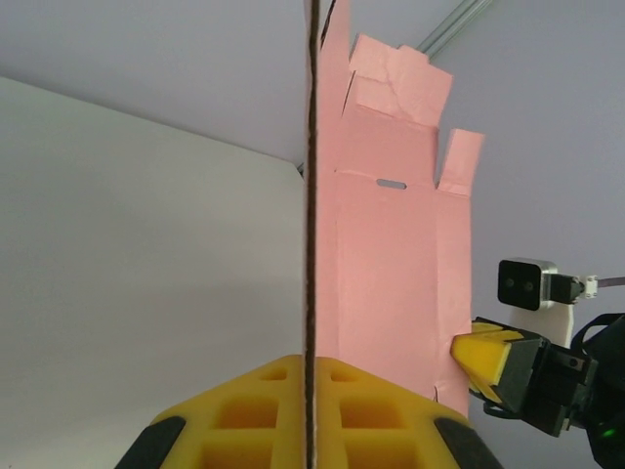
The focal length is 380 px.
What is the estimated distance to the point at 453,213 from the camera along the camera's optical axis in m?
0.288

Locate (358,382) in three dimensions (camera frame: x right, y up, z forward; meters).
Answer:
(0.010, -0.030, 0.077)

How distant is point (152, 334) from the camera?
0.391 meters

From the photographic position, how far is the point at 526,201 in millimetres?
693

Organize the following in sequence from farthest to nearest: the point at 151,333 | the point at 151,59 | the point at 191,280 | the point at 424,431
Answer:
the point at 151,59, the point at 191,280, the point at 151,333, the point at 424,431

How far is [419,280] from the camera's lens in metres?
0.270

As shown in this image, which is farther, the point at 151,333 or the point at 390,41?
the point at 390,41

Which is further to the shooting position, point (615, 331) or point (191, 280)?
point (191, 280)

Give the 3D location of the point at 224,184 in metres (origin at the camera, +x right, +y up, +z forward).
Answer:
(-0.146, 0.086, 0.656)

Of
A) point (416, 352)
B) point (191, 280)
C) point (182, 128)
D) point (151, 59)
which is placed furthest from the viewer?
point (182, 128)

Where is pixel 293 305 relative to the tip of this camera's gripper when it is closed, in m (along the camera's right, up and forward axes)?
(-0.026, -0.073, 0.493)

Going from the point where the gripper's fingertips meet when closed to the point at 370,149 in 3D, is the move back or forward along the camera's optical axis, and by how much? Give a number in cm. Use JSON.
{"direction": "forward", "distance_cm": 15.7}

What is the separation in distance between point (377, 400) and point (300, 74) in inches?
29.47

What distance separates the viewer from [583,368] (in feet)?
0.889

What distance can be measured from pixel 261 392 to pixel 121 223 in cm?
43.5

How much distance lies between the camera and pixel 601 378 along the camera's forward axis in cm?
28.8

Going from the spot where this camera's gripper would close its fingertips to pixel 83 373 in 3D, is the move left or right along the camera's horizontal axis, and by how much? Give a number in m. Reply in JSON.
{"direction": "left", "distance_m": 0.195}

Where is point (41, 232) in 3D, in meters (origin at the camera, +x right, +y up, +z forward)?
(-0.265, 0.003, 0.375)

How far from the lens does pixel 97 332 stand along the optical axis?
13.92 inches

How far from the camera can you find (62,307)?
34.5cm

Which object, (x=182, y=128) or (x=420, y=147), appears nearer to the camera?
(x=420, y=147)

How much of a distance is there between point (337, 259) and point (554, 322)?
0.196 metres

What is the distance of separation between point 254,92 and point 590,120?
0.585 m

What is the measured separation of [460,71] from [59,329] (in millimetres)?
798

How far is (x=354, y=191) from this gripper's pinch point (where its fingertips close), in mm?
166

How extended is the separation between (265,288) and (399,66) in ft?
1.251

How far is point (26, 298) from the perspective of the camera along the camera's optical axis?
1.080 ft
